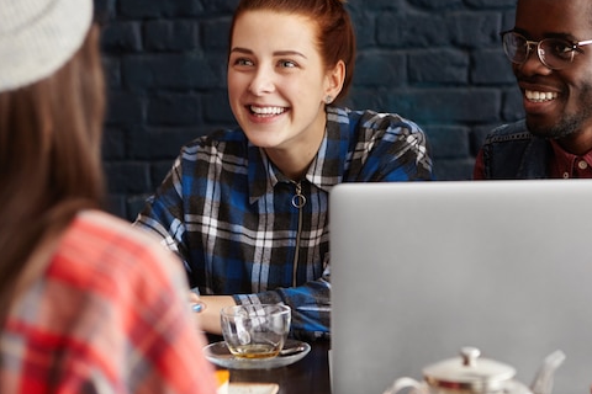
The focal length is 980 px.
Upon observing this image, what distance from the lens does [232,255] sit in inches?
81.7

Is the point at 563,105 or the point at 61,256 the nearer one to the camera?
the point at 61,256

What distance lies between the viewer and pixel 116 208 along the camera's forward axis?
2717 mm

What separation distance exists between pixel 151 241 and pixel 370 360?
0.54 metres

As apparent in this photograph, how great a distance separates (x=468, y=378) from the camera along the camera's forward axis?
89cm

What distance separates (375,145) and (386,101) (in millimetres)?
472

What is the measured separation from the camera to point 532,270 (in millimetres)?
1149

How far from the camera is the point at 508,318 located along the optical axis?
1.17 m

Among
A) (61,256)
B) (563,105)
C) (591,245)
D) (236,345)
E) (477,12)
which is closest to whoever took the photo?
(61,256)

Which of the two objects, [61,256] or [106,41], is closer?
[61,256]

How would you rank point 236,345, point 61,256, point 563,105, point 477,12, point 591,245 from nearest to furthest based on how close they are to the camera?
point 61,256
point 591,245
point 236,345
point 563,105
point 477,12

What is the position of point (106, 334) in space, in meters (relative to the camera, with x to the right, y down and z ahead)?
(-0.13, 0.09, 0.67)

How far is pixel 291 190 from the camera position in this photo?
2.09 m

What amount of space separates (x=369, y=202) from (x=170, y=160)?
1592 mm

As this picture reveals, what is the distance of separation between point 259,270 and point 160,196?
27cm

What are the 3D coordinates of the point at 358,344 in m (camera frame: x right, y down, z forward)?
(0.08, 0.18, 1.19)

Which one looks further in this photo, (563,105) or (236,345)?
(563,105)

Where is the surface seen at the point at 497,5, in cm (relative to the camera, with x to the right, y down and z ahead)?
(51, -49, 246)

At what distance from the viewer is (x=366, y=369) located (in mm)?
1198

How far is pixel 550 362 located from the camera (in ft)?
3.16

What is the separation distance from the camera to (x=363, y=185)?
1162 millimetres

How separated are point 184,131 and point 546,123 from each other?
3.60 ft

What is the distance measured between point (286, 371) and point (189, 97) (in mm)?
1357
